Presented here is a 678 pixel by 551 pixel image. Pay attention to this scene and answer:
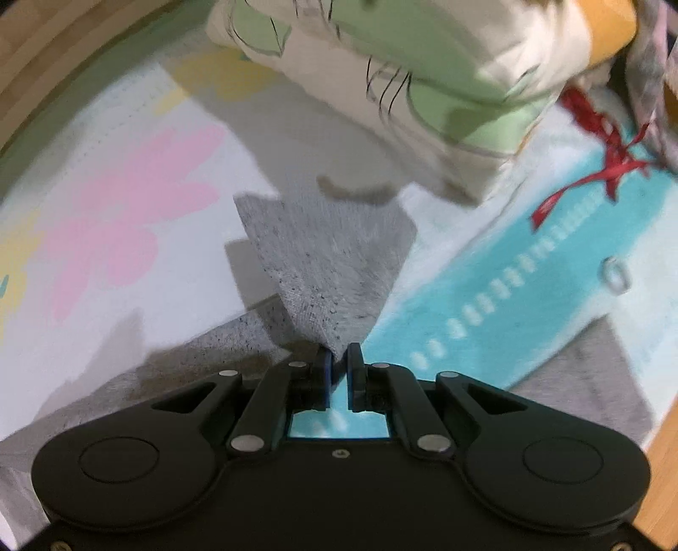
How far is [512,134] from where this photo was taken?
0.613ft

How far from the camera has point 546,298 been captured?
0.697 feet

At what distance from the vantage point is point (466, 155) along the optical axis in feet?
0.674

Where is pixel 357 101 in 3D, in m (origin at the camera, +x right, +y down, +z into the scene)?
(0.010, -0.151, 0.235)

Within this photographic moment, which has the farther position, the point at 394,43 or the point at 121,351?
the point at 121,351

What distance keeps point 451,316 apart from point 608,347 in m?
0.149

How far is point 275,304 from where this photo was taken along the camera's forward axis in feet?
0.735

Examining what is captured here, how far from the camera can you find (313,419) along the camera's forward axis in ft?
0.644

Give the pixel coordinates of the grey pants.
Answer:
(331, 263)

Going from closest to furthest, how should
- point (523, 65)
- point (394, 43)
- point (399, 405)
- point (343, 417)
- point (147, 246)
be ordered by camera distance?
point (399, 405) → point (523, 65) → point (394, 43) → point (343, 417) → point (147, 246)

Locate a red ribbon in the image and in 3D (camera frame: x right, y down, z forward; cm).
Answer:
(593, 178), at (26.1, -10.9, 24.5)

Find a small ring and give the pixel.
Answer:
(614, 276)

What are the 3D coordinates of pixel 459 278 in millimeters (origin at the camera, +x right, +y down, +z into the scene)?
(83, -3, 222)

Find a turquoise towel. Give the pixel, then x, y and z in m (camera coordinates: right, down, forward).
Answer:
(529,288), at (0.142, 0.005, 0.216)

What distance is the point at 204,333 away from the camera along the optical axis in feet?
0.722

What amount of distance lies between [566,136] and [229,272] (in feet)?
1.209

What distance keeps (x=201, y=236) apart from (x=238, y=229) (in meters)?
0.034

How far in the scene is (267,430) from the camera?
61 mm

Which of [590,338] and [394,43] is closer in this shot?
[394,43]

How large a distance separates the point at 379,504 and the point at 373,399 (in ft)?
0.188

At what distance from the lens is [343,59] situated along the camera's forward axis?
0.209 meters
